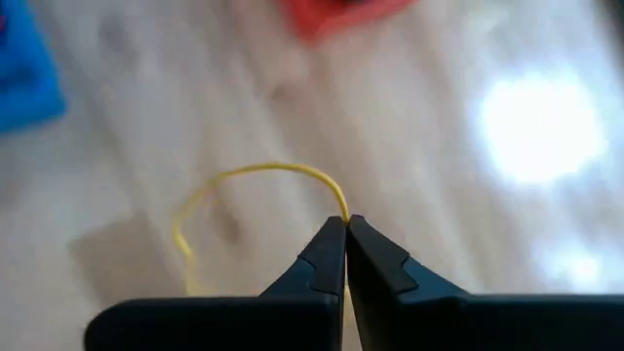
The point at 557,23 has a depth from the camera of 322 mm.
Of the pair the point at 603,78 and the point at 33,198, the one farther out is the point at 603,78.
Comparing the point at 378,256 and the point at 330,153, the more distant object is the point at 330,153.
